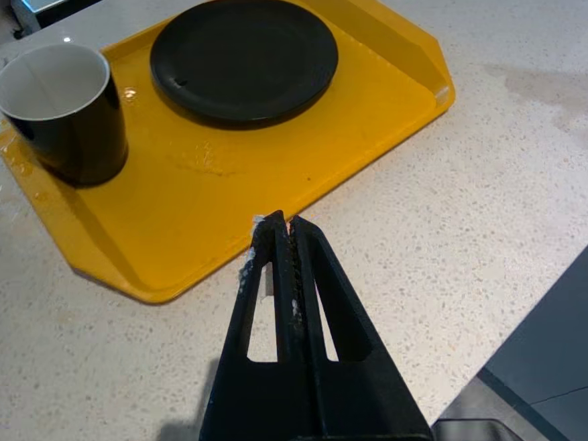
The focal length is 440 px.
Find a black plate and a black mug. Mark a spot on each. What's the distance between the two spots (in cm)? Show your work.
Black plate: pixel (245, 54), depth ~ 48.0 cm
Black mug: pixel (54, 86), depth ~ 37.7 cm
Offset across the image ~ 18.0 cm
Depth offset = 48.0 - 37.7 = 10.3 cm
Total distance = sqrt(offset across the image**2 + depth offset**2) = sqrt(18.0**2 + 10.3**2) = 20.7 cm
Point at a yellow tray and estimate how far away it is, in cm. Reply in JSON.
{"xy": [147, 230], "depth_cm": 38.3}
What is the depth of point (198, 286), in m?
0.357
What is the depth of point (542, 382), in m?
0.918
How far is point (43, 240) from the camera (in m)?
0.382
